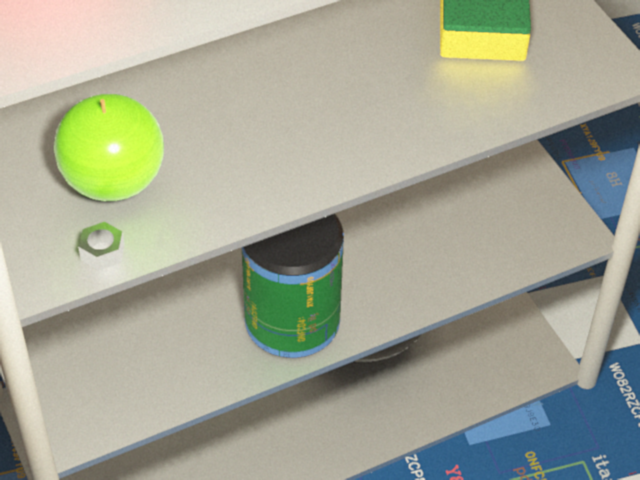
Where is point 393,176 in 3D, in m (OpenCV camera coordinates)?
(0.049, -0.043, 0.966)

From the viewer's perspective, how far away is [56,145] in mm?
919

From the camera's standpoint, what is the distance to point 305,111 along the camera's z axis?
1.00 metres

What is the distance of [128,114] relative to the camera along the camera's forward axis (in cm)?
91.2

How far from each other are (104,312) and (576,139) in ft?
2.00

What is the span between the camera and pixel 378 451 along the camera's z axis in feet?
4.13

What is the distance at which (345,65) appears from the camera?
3.389 feet

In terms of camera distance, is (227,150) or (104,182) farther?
(227,150)

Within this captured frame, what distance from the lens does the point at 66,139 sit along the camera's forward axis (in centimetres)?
90.9

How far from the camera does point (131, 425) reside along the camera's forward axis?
1055 millimetres

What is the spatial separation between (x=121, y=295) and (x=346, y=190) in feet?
0.84

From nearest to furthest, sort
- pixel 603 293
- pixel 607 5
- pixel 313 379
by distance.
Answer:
1. pixel 603 293
2. pixel 313 379
3. pixel 607 5

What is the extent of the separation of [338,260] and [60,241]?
0.21 meters

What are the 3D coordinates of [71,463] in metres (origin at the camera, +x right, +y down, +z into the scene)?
(-0.179, 0.161, 1.034)

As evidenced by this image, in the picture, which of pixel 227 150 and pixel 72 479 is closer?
pixel 227 150

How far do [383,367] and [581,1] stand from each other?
40.2cm

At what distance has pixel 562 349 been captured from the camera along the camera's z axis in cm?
133.0

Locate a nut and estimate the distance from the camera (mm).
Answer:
(97, 237), 920 mm
